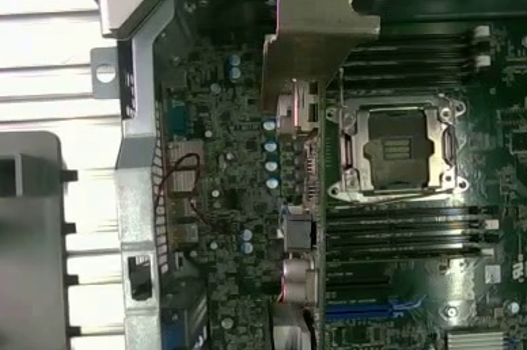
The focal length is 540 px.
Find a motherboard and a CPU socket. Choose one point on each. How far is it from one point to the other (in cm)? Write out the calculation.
Motherboard: at (448, 236), depth ~ 38.8 cm
CPU socket: at (397, 140), depth ~ 38.4 cm
Gap in the image plane ~ 7.9 cm
Depth gap = 38.8 - 38.4 = 0.4 cm
Straight-line distance = sqrt(gap in the image plane**2 + depth gap**2) = sqrt(7.9**2 + 0.4**2) = 7.9 cm
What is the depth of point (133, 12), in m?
0.238
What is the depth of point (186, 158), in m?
0.347
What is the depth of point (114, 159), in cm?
40.5
